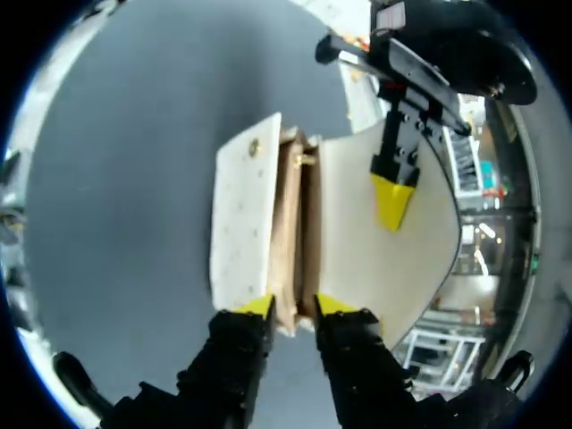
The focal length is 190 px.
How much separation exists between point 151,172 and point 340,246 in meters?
0.230

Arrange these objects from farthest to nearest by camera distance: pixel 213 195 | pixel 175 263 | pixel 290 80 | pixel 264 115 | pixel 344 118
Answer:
pixel 344 118, pixel 290 80, pixel 264 115, pixel 213 195, pixel 175 263

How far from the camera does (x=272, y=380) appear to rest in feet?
0.903

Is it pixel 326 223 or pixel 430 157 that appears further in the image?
pixel 326 223

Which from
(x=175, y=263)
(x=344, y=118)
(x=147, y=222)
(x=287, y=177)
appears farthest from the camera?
(x=344, y=118)

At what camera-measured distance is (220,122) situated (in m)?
0.236

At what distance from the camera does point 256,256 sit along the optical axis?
0.493 ft

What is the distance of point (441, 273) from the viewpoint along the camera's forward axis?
88mm

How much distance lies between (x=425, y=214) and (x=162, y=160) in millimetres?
272

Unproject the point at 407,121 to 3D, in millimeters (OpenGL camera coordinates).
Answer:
(68, 62, -90)

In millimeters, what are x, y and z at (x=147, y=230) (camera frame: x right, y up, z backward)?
(-173, -9, -174)

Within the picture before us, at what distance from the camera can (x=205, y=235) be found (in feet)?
0.737

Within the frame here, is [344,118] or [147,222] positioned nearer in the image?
[147,222]

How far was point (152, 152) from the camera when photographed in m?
0.174

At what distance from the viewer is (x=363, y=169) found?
5.91 inches

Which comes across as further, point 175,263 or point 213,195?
point 213,195

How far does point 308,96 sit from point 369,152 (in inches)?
12.67

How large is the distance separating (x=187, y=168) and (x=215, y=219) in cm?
7.9

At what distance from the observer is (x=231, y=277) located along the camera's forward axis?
0.584 ft

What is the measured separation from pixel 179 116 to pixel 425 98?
273 millimetres

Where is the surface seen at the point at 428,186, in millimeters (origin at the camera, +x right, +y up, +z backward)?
(85, 23, -98)

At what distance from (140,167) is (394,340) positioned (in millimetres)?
307

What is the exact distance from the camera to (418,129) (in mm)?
93
